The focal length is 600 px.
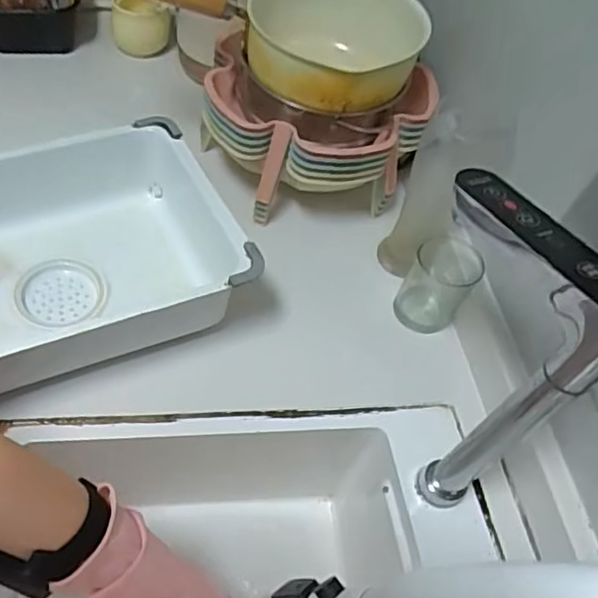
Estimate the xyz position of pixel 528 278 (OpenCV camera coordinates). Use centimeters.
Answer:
(21.2, -1.6, 62.0)

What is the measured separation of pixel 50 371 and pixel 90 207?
257 millimetres

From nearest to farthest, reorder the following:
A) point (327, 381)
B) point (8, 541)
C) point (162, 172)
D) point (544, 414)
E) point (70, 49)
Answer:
point (8, 541) → point (544, 414) → point (162, 172) → point (327, 381) → point (70, 49)

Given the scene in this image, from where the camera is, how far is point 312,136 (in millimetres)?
683

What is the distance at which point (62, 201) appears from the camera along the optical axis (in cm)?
68.8

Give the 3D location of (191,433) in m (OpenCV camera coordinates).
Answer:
(-0.105, 0.131, 0.565)

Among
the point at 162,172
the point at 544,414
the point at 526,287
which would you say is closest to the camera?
the point at 544,414

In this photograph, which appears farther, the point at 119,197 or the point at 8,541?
the point at 119,197

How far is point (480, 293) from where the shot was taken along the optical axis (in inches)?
25.95

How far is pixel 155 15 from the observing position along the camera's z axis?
86.8cm

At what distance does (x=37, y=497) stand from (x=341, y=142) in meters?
0.482

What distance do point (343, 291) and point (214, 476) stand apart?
280 millimetres

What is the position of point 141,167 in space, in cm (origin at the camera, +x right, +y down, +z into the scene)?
(-18.2, -14.9, 68.3)

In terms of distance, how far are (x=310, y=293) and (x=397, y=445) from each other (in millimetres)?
246

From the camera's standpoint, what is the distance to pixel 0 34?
83.3 cm

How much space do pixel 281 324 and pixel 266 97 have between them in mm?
277

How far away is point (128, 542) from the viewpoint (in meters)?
0.413

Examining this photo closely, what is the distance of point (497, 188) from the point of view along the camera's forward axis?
459 mm

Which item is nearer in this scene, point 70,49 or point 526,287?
point 526,287

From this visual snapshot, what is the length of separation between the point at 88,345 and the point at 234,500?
1.004ft

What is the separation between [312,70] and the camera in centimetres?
61.8

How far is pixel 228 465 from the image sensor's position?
70.6cm
